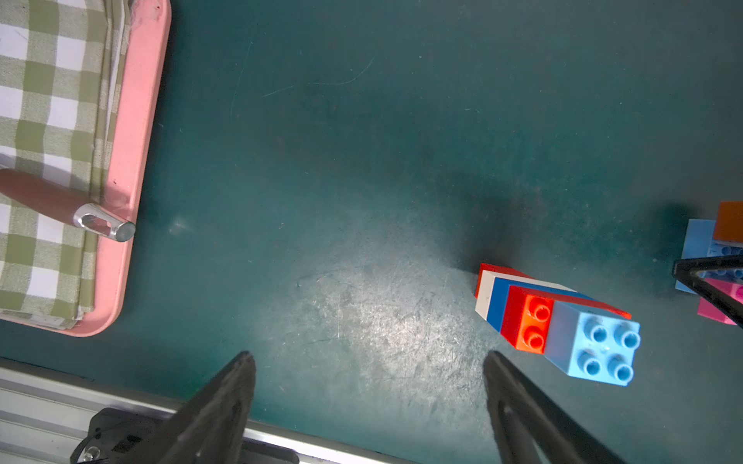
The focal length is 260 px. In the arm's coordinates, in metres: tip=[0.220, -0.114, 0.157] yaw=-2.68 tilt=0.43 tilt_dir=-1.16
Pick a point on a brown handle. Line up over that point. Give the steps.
Brown handle: at (63, 197)
Spot straight below the gripper: (365, 276)
Gap right in the image ≈ -0.247 m
Gap up in the image ≈ 0.068 m
Image right, in the arm's axes = (cos(yaw), sin(yaw)) = (cos(-2.68), sin(-2.68)) = (-0.895, -0.445)
Image up, in the arm's axes = (-sin(yaw), cos(yaw)) = (0.445, -0.895)
Move = gap right × image right + gap up × image up = -0.247 × (-0.895, -0.445) + 0.068 × (0.445, -0.895) = (0.251, 0.049) m
Target = tip + move = (0.220, -0.114) + (0.251, 0.049) = (0.471, -0.065) m
Length of the move = √(0.251² + 0.049²) = 0.256 m
Lined up before moving (within 0.02 m)? 0.256 ≥ 0.02, so no
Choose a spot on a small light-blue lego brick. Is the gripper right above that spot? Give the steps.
Small light-blue lego brick: at (592, 340)
Spot straight below the gripper: (365, 276)
Gap right in the image ≈ 0.113 m
Gap up in the image ≈ -0.005 m
Image right, in the arm's axes = (cos(yaw), sin(yaw)) = (cos(-2.68), sin(-2.68)) = (-0.895, -0.445)
Image up, in the arm's axes = (-sin(yaw), cos(yaw)) = (0.445, -0.895)
Move = gap right × image right + gap up × image up = 0.113 × (-0.895, -0.445) + (-0.005) × (0.445, -0.895) = (-0.103, -0.046) m
Target = tip + move = (0.220, -0.114) + (-0.103, -0.046) = (0.117, -0.160) m
Length of the move = √((-0.103)² + (-0.046)²) = 0.113 m
Lined up (within 0.02 m)? 0.113 ≥ 0.02, so no
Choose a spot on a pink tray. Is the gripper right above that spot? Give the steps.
Pink tray: at (148, 47)
Spot straight below the gripper: (365, 276)
Gap right in the image ≈ -0.186 m
Gap up in the image ≈ 0.190 m
Image right, in the arm's axes = (cos(yaw), sin(yaw)) = (cos(-2.68), sin(-2.68)) = (-0.895, -0.445)
Image up, in the arm's axes = (-sin(yaw), cos(yaw)) = (0.445, -0.895)
Move = gap right × image right + gap up × image up = -0.186 × (-0.895, -0.445) + 0.190 × (0.445, -0.895) = (0.251, -0.087) m
Target = tip + move = (0.220, -0.114) + (0.251, -0.087) = (0.471, -0.201) m
Length of the move = √(0.251² + (-0.087)²) = 0.266 m
Lined up (within 0.02 m)? 0.266 ≥ 0.02, so no
